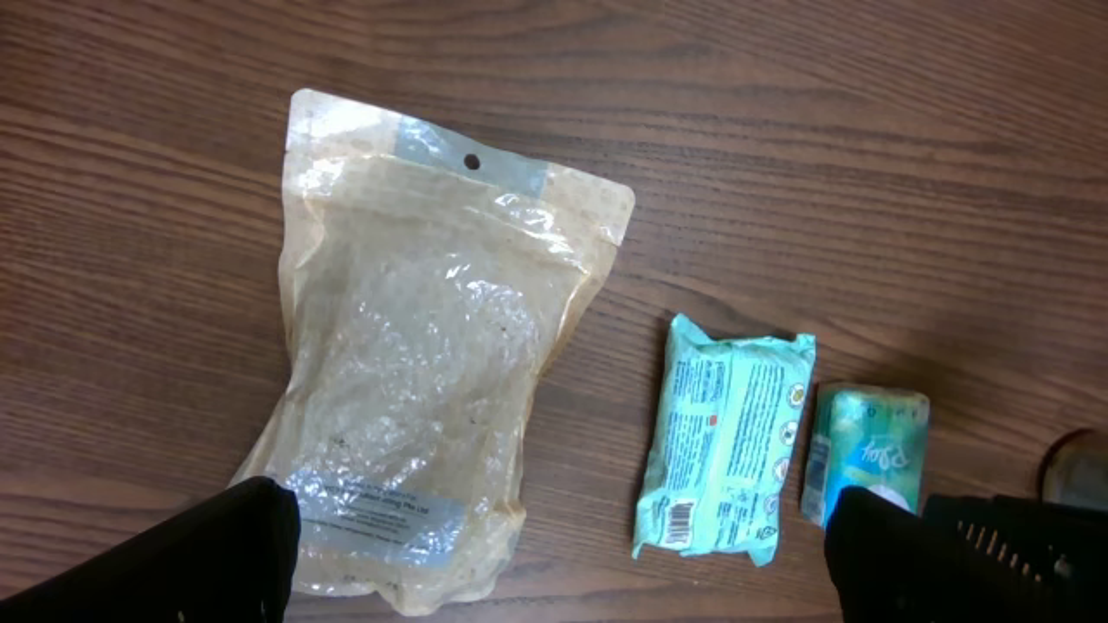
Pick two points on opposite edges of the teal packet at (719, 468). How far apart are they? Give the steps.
Physical size ≈ 11.6 cm
Edges: (704, 553), (742, 340)
Apparent size = √((742 - 704)² + (553 - 340)²) = 216 px
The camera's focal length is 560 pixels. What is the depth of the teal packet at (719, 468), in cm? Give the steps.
Distance from the camera = focal length · physical size / apparent size = 560 · 11.6 / 216 = 30.1 cm
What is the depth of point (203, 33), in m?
0.258
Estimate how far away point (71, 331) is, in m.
0.261
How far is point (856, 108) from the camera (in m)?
0.301
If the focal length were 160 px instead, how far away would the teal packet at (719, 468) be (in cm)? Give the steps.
Distance from the camera = focal length · physical size / apparent size = 160 · 11.6 / 216 = 8.6 cm
